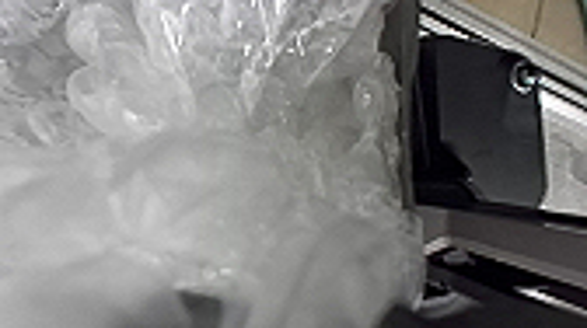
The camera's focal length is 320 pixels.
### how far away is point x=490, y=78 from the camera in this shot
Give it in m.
Roughly 0.548 metres from the viewpoint.

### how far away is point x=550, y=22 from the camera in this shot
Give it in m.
Roughly 0.947 metres from the viewpoint.

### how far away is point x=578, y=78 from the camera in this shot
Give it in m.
Roughly 0.983 metres from the viewpoint.

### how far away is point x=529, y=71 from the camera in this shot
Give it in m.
Roughly 0.564 metres from the viewpoint.

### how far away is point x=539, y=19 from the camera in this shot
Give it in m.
Roughly 0.936 metres from the viewpoint.

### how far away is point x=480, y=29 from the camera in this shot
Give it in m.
Roughly 0.864 metres from the viewpoint.

